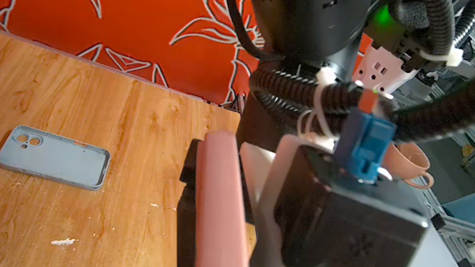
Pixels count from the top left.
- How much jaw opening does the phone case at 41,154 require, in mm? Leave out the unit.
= 70
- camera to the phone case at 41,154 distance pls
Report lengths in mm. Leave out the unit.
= 505
